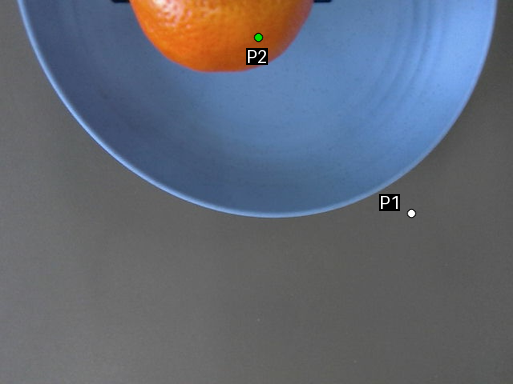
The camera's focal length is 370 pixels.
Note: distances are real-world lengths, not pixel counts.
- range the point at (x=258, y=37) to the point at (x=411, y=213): 15.2 cm
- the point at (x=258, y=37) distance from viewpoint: 12.8 cm
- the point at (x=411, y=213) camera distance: 22.7 cm
